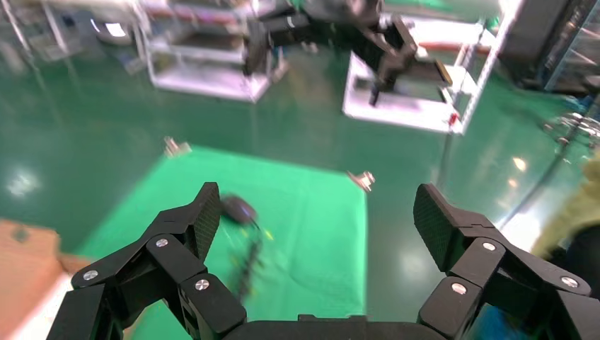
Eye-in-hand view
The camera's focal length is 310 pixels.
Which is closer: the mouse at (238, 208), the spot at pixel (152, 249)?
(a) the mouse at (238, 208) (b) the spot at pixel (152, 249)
b

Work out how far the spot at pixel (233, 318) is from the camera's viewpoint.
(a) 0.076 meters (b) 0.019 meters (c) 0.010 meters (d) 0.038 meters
a

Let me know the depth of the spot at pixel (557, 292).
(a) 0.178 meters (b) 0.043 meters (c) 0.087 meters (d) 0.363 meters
c

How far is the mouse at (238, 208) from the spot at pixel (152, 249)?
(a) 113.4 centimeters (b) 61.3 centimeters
b

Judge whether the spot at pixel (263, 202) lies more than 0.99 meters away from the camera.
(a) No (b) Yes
a

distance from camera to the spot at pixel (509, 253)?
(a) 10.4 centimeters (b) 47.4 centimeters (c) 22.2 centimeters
a

